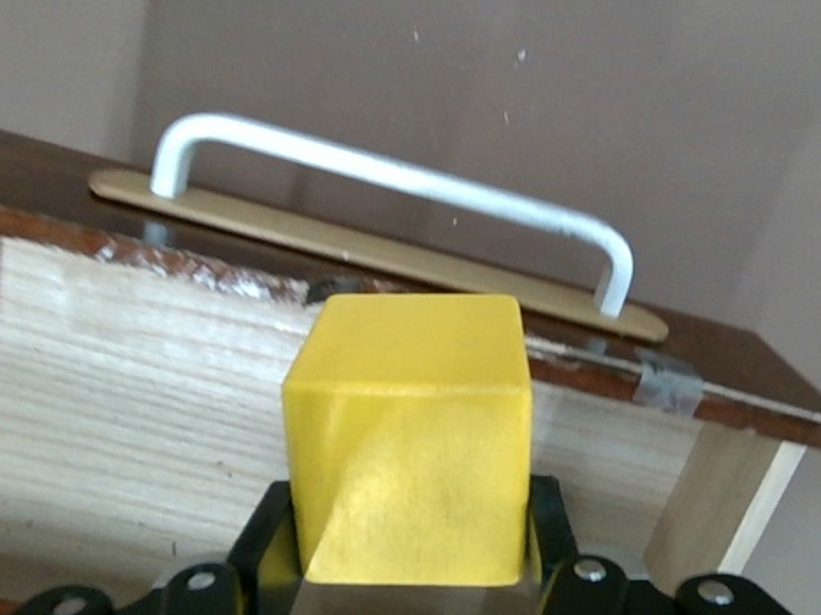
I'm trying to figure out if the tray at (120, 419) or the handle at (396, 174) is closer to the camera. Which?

the handle

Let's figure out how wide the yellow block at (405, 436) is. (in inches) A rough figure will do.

about 2 in

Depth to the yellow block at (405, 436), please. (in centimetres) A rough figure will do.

about 13 cm

